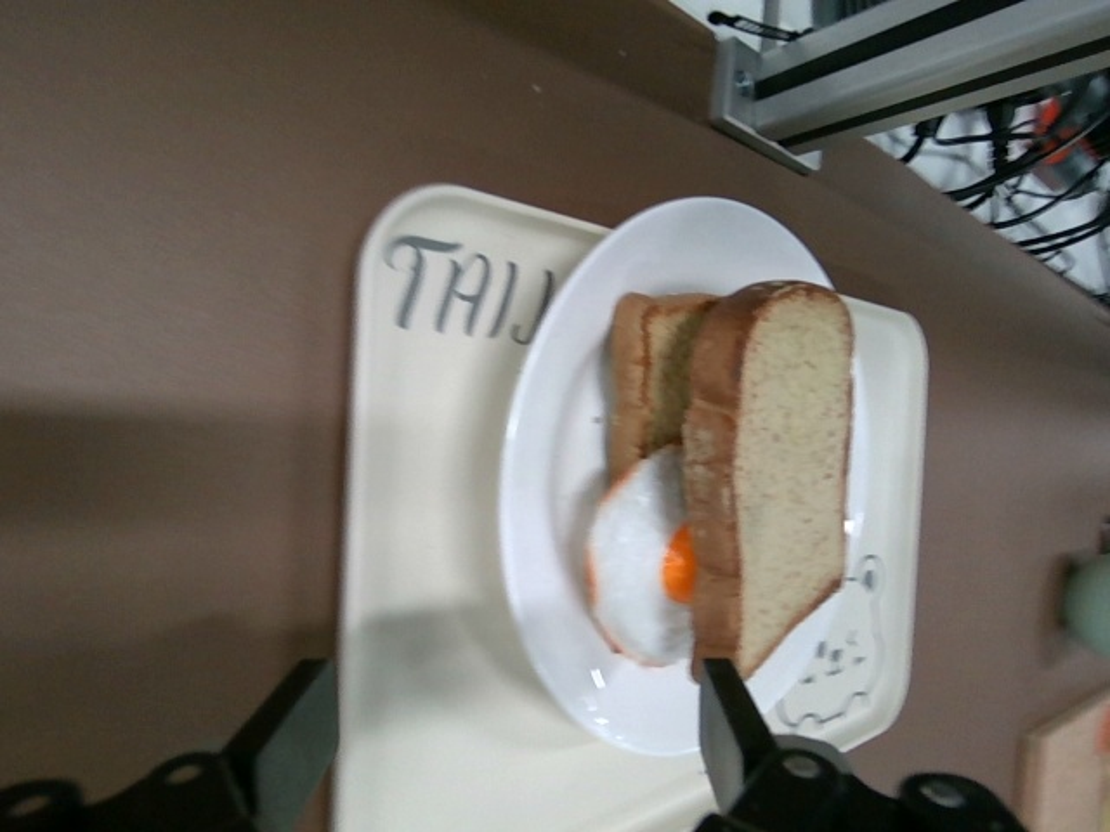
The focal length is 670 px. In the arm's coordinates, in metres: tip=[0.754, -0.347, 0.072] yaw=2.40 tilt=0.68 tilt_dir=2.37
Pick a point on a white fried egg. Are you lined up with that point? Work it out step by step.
White fried egg: pixel (639, 564)
Spot straight below the gripper: (387, 594)
Error right in the image ≈ 0.086 m
Error up in the image ≈ 0.000 m
Image right, in the arm's axes = (cos(yaw), sin(yaw)) = (cos(2.40), sin(2.40)) = (-0.737, 0.675)
Image up, in the arm's axes = (-sin(yaw), cos(yaw)) = (-0.675, -0.737)
Move = error right * image right + error up * image up = 0.086 * (-0.737, 0.675) + 0.000 * (-0.675, -0.737) = (-0.063, 0.058) m
New position = tip + move = (0.754, -0.347) + (-0.063, 0.058) = (0.691, -0.289) m
Length of the move = sqrt((-0.063)^2 + 0.058^2) = 0.086 m
Lined up (within 0.02 m)? 0.086 >= 0.02, so no
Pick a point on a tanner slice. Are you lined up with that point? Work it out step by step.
Tanner slice: pixel (639, 373)
Spot straight below the gripper: (387, 594)
Error right in the image ≈ 0.087 m
Error up in the image ≈ 0.070 m
Image right, in the arm's axes = (cos(yaw), sin(yaw)) = (cos(2.40), sin(2.40)) = (-0.737, 0.675)
Image up, in the arm's axes = (-sin(yaw), cos(yaw)) = (-0.675, -0.737)
Move = error right * image right + error up * image up = 0.087 * (-0.737, 0.675) + 0.070 * (-0.675, -0.737) = (-0.111, 0.007) m
New position = tip + move = (0.754, -0.347) + (-0.111, 0.007) = (0.643, -0.340) m
Length of the move = sqrt((-0.111)^2 + 0.007^2) = 0.111 m
Lined up (within 0.02 m)? 0.111 >= 0.02, so no
